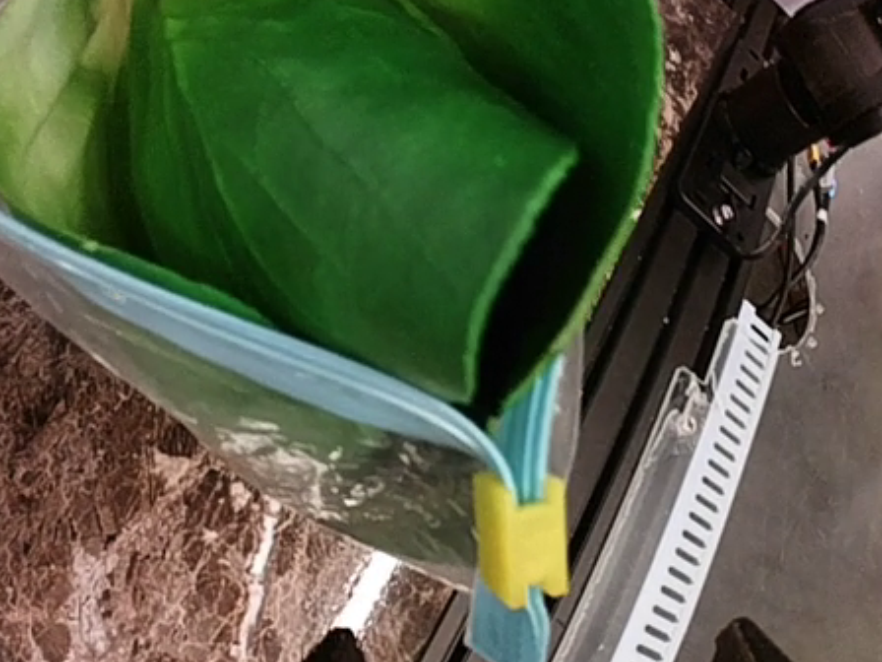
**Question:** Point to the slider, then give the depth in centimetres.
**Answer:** (520, 538), 7.0 centimetres

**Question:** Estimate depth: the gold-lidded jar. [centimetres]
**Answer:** Gold-lidded jar not found

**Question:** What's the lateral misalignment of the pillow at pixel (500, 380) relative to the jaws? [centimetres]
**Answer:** No pillow in view

